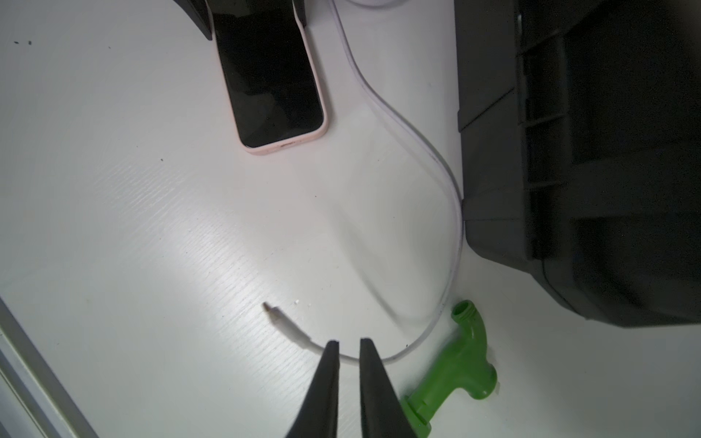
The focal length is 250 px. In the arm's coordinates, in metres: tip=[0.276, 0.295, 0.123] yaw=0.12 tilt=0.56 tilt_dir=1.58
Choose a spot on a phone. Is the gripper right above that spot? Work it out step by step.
Phone: at (278, 108)
Going straight down, the gripper lands at: (340, 294)
Offset right in the picture ≈ -0.052 m
Offset up in the picture ≈ 0.142 m
Picture right, in the arm's axes = (cos(yaw), sin(yaw)) = (cos(0.12), sin(0.12)) = (0.993, 0.120)
Picture up, in the arm's axes = (-sin(yaw), cos(yaw)) = (-0.120, 0.993)
Move = offset right * picture right + offset up * picture up = -0.052 * (0.993, 0.120) + 0.142 * (-0.120, 0.993) = (-0.069, 0.135) m
New position = tip + move = (0.276, 0.295) + (-0.069, 0.135) = (0.207, 0.430) m
Distance to move = sqrt((-0.069)^2 + 0.135^2) = 0.152 m
Lined up (within 0.02 m)? 0.152 >= 0.02, so no
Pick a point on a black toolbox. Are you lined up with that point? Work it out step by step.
Black toolbox: at (580, 76)
Going straight down, the gripper lands at: (340, 294)
Offset right in the picture ≈ 0.090 m
Offset up in the picture ≈ 0.102 m
Picture right, in the arm's axes = (cos(yaw), sin(yaw)) = (cos(0.12), sin(0.12)) = (0.993, 0.120)
Picture up, in the arm's axes = (-sin(yaw), cos(yaw)) = (-0.120, 0.993)
Move = offset right * picture right + offset up * picture up = 0.090 * (0.993, 0.120) + 0.102 * (-0.120, 0.993) = (0.077, 0.112) m
New position = tip + move = (0.276, 0.295) + (0.077, 0.112) = (0.353, 0.407) m
Distance to move = sqrt(0.077^2 + 0.112^2) = 0.136 m
Lined up (within 0.02 m)? 0.136 >= 0.02, so no
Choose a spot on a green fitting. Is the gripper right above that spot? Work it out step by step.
Green fitting: at (461, 368)
Going straight down, the gripper lands at: (340, 294)
Offset right in the picture ≈ 0.090 m
Offset up in the picture ≈ -0.047 m
Picture right, in the arm's axes = (cos(yaw), sin(yaw)) = (cos(0.12), sin(0.12)) = (0.993, 0.120)
Picture up, in the arm's axes = (-sin(yaw), cos(yaw)) = (-0.120, 0.993)
Move = offset right * picture right + offset up * picture up = 0.090 * (0.993, 0.120) + (-0.047) * (-0.120, 0.993) = (0.095, -0.036) m
New position = tip + move = (0.276, 0.295) + (0.095, -0.036) = (0.371, 0.259) m
Distance to move = sqrt(0.095^2 + (-0.036)^2) = 0.102 m
Lined up (within 0.02 m)? 0.102 >= 0.02, so no
